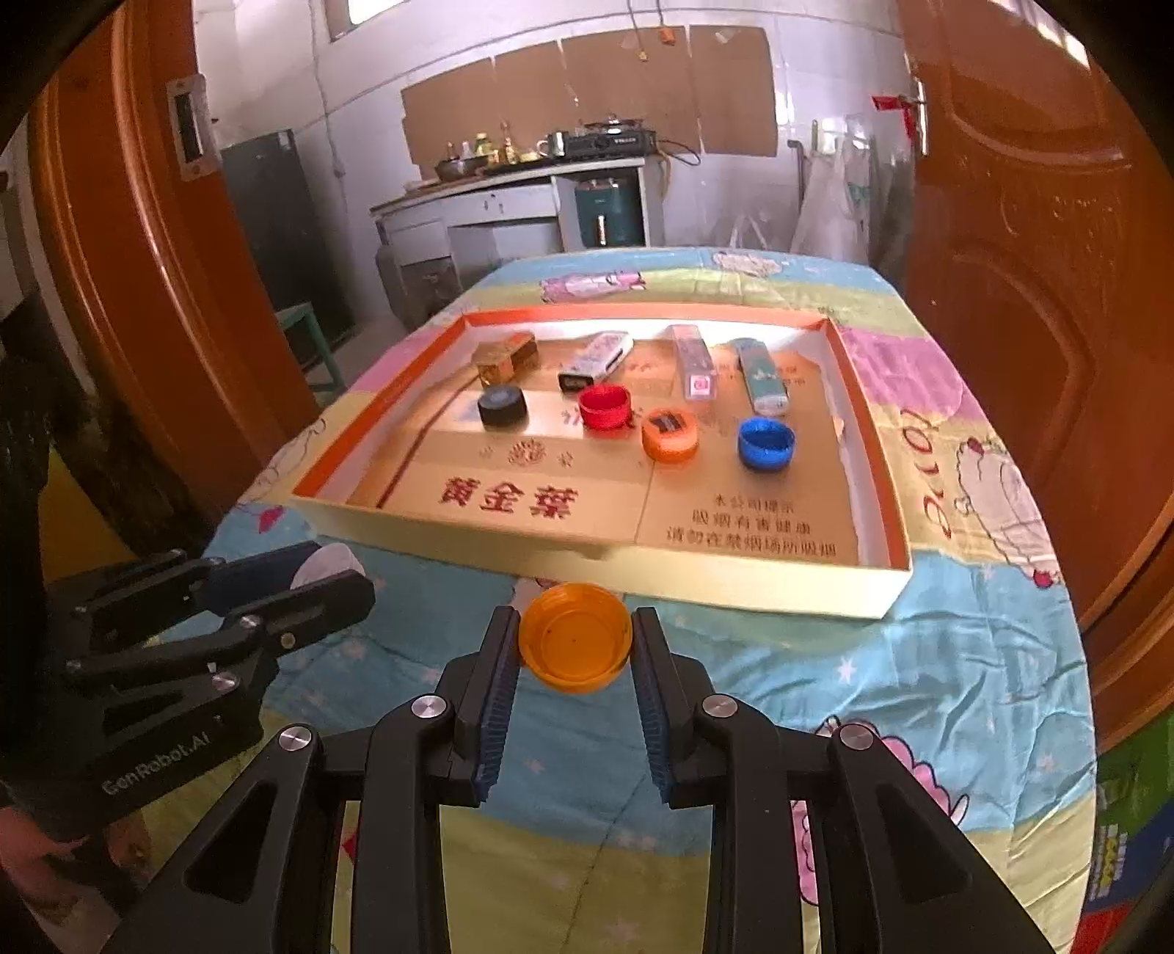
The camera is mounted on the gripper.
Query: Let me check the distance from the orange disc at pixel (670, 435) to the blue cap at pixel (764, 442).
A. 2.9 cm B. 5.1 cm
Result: B
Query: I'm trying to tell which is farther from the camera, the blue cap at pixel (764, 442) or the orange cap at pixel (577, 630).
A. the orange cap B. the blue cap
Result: B
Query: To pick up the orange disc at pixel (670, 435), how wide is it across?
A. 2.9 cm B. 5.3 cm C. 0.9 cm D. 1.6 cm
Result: A
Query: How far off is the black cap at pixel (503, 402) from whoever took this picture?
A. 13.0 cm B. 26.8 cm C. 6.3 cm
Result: B
